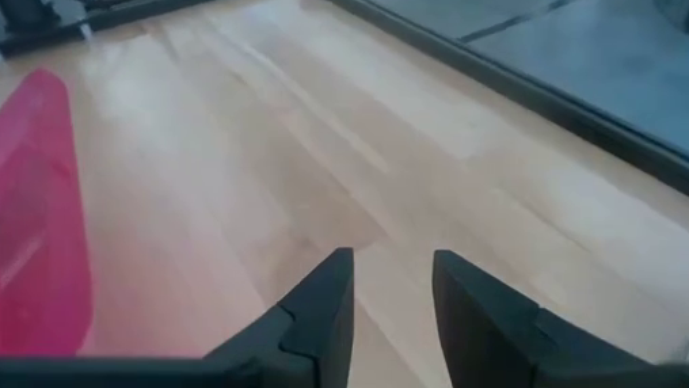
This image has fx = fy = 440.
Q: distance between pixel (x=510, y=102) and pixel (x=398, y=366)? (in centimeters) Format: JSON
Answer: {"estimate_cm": 28.9}
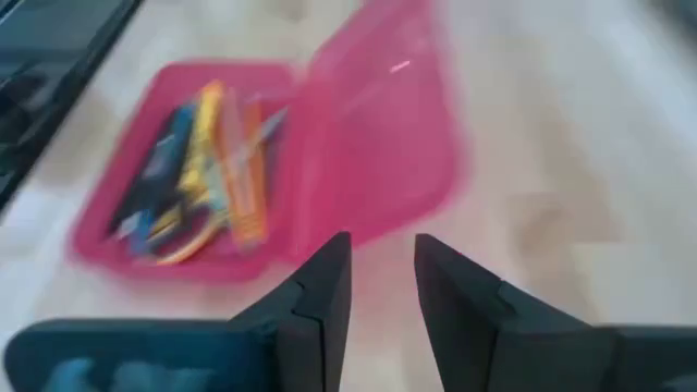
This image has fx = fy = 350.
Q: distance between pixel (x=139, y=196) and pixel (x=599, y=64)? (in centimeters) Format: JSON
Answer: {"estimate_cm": 50.0}
